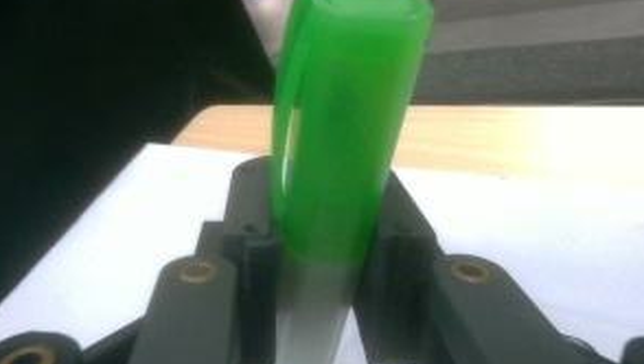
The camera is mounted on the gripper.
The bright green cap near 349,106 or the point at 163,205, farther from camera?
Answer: point at 163,205
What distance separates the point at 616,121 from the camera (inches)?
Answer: 14.2
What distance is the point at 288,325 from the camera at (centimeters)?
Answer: 9.3
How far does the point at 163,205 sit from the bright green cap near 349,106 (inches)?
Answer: 16.2
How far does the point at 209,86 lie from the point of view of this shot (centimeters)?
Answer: 145.4
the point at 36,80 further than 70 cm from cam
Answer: yes
